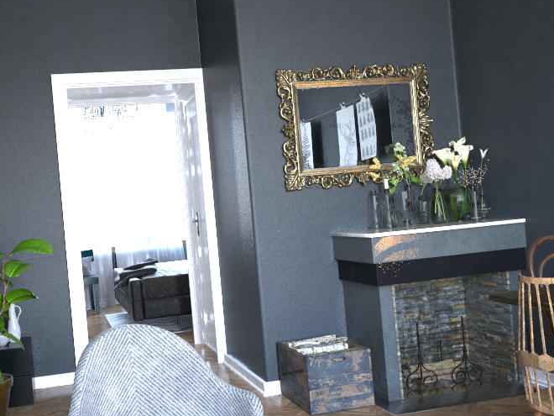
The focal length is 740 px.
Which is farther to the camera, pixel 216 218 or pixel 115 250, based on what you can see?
pixel 115 250

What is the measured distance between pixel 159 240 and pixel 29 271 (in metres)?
4.76

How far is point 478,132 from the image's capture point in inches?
193

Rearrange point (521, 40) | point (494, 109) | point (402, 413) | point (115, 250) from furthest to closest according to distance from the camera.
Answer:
point (115, 250)
point (494, 109)
point (521, 40)
point (402, 413)

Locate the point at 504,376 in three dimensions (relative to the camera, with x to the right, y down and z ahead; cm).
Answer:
(139, 103, 467)

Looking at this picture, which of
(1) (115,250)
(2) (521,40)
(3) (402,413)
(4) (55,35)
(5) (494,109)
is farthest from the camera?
(1) (115,250)

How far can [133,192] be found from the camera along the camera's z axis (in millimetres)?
10073

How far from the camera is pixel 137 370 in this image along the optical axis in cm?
250

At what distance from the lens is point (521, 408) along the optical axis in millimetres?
4018

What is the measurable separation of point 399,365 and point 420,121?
163 cm

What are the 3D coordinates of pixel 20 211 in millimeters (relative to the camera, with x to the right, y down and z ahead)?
(-1871, 25, 5326)

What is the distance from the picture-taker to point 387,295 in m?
4.32

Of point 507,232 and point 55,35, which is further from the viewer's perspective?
point 55,35

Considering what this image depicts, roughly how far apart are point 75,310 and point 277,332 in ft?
5.37

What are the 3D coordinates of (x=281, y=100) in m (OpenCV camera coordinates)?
(0.03, -0.68, 4.74)

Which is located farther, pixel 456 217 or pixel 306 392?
pixel 456 217

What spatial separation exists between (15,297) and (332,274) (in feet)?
6.44

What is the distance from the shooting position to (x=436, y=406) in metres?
4.14

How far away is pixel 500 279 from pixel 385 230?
2.59 ft

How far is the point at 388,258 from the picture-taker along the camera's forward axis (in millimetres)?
4269

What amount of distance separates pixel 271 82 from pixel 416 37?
3.50ft

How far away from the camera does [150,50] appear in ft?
18.5

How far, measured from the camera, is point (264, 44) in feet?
15.5
